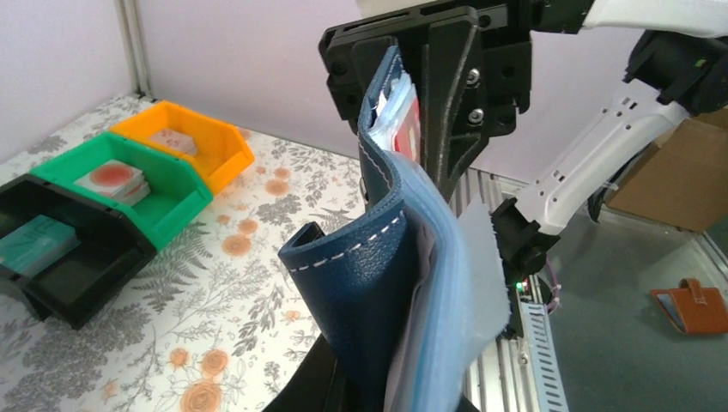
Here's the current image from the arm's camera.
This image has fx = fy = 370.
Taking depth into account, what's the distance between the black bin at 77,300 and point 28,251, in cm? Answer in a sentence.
It's about 12.6 cm.
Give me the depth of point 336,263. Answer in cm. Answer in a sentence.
It's about 6.1 cm away.
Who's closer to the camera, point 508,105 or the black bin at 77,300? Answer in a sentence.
Point 508,105 sits closer.
